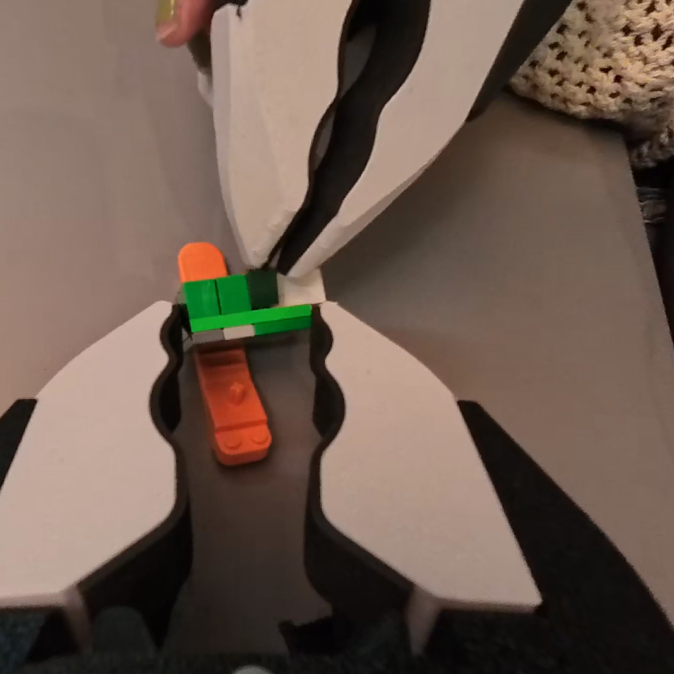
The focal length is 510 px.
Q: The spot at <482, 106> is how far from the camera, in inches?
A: Approx. 5.1 inches.
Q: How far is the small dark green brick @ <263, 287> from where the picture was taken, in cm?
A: Approx. 13.1 centimeters.
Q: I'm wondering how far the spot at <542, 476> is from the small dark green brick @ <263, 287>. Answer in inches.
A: Approx. 3.0 inches.
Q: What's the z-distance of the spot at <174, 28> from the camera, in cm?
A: Approx. 10.5 centimeters.
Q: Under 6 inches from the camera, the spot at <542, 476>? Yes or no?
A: Yes.
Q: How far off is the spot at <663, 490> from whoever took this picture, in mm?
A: Approx. 217 millimeters.
